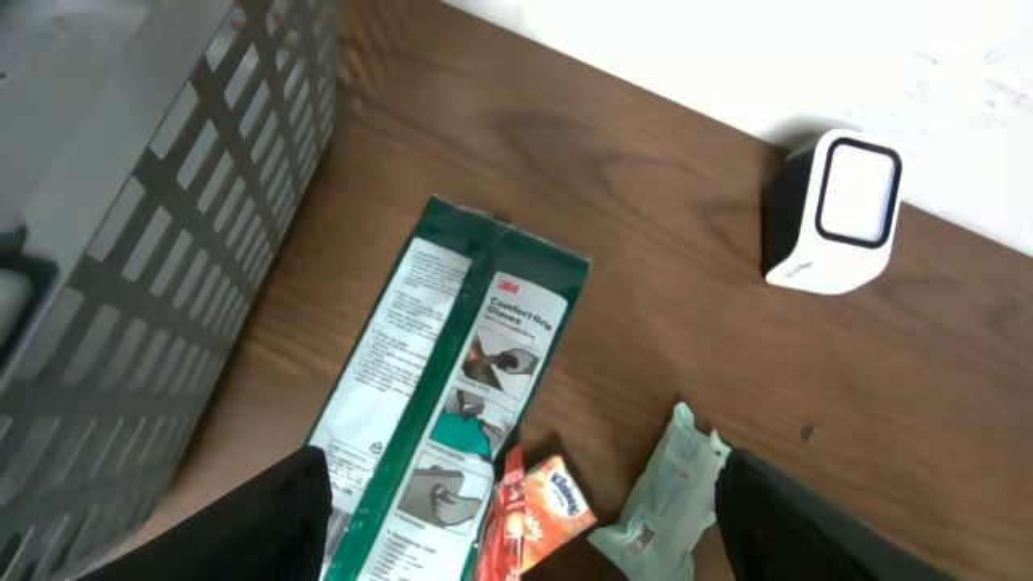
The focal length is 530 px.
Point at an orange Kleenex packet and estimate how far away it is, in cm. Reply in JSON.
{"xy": [557, 517], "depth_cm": 35.5}
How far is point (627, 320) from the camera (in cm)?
43.8
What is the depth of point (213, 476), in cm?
34.4
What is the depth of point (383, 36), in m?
0.460
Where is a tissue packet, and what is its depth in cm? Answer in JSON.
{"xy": [648, 543], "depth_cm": 36.1}
